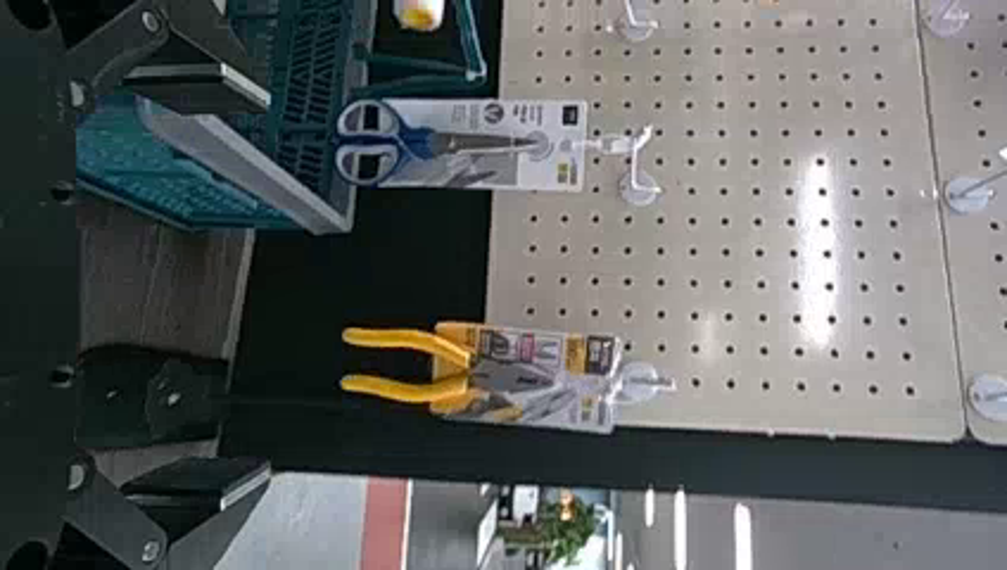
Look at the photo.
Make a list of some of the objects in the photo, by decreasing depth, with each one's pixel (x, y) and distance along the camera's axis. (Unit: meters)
- metal pegboard hook: [635, 24]; 0.505 m
- teal plastic basket: [300, 51]; 0.482 m
- metal pegboard hook: [637, 186]; 0.471 m
- white pegboard: [789, 274]; 0.450 m
- metal pegboard hook: [965, 195]; 0.444 m
- metal pegboard hook: [637, 381]; 0.432 m
- blue handled scissors: [374, 141]; 0.418 m

